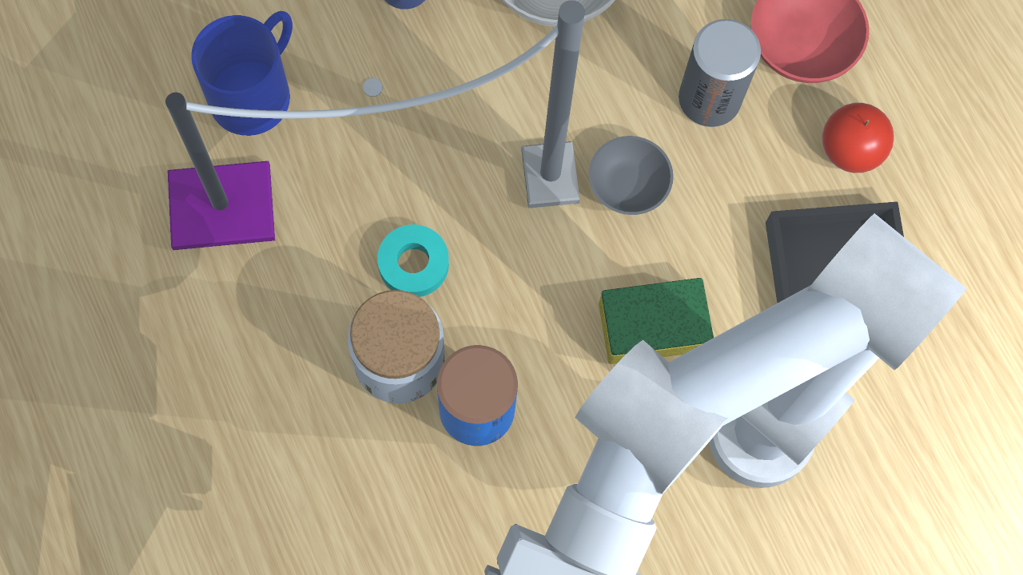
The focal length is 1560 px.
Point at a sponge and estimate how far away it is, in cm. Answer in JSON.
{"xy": [655, 318], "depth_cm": 151.8}
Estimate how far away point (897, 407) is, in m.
1.539
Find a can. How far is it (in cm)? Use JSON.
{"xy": [477, 394], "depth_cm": 142.0}
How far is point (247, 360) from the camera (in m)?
1.537
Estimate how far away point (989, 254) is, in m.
1.589
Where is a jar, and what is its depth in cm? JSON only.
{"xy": [396, 346], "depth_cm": 143.8}
